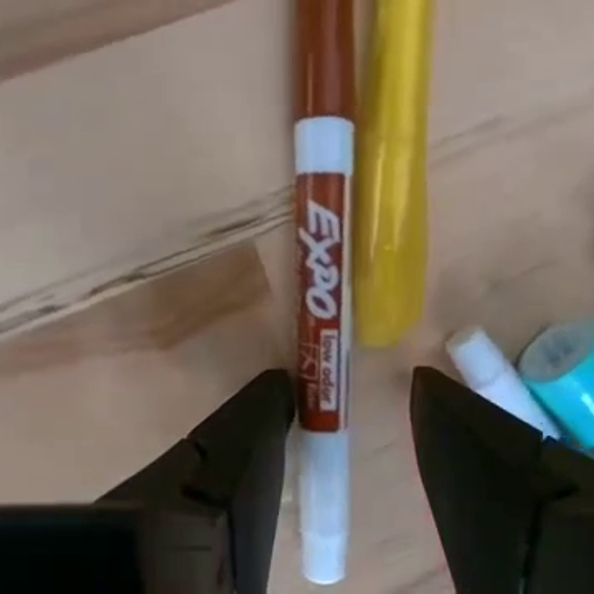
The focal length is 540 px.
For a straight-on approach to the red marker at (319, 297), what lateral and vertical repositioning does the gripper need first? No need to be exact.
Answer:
Go 1 cm left and 2 cm up.
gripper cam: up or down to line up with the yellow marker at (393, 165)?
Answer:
Move the hand up.
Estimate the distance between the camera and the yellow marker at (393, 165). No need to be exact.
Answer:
It's 10 cm away.
